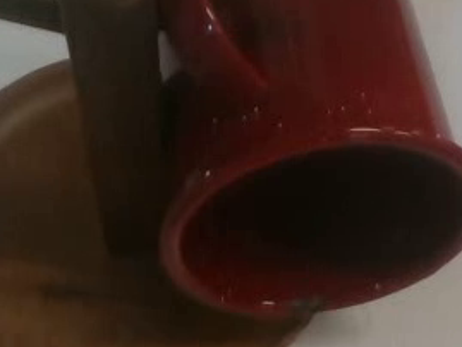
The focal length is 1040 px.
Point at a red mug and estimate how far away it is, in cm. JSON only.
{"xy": [323, 184], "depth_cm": 37.0}
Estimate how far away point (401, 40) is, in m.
0.310
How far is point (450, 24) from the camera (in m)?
0.459
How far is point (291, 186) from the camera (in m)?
0.369
